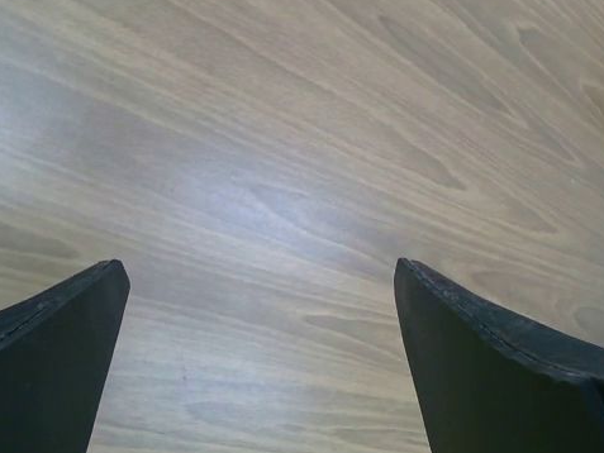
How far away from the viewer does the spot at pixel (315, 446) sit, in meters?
0.340 m.
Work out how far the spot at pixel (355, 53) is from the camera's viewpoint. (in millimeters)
338 mm.
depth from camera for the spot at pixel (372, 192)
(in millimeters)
353 mm.
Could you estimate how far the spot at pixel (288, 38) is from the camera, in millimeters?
309 mm.
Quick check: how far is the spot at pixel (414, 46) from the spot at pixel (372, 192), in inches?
4.5 in.
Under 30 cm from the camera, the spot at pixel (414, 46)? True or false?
False.
